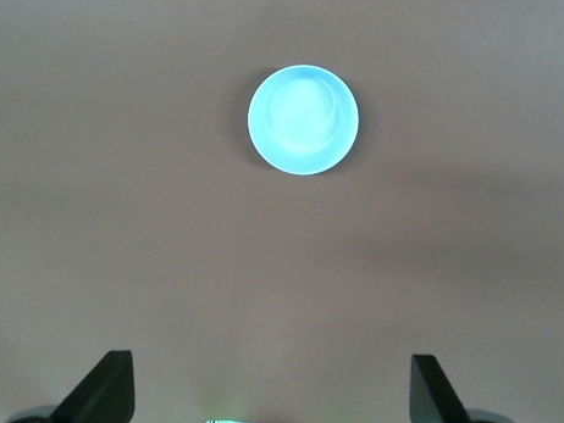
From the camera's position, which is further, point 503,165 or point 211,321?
point 211,321

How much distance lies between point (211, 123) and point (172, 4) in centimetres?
13.6

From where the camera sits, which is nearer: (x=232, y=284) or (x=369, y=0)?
(x=369, y=0)

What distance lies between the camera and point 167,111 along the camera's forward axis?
21.80 inches

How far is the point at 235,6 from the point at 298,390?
20.44 inches

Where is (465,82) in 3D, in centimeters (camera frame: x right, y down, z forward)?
(21.2, -14.9, 52.8)

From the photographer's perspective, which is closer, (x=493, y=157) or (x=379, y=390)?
(x=493, y=157)

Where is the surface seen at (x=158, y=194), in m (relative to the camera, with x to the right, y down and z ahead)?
(-0.152, -0.021, 0.590)

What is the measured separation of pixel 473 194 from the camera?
1.884 ft

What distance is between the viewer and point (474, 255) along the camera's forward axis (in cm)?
60.3

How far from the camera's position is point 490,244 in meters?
0.597

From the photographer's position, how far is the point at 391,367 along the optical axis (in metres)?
0.668

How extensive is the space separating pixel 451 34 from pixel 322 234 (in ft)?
0.920

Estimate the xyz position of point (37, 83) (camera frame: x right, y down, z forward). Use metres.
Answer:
(-0.280, -0.147, 0.547)

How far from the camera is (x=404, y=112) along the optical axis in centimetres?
54.3

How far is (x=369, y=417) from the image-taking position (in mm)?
701

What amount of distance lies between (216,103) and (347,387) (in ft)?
1.431

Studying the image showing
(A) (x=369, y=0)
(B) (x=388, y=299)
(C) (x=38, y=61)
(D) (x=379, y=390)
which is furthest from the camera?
(D) (x=379, y=390)

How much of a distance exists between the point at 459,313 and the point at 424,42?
36.0 centimetres

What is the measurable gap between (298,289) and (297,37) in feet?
1.042

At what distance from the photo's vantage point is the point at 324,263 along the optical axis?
2.018ft

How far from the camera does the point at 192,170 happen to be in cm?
57.8

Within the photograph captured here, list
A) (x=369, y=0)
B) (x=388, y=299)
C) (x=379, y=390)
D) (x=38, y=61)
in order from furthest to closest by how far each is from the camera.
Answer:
(x=379, y=390), (x=388, y=299), (x=38, y=61), (x=369, y=0)
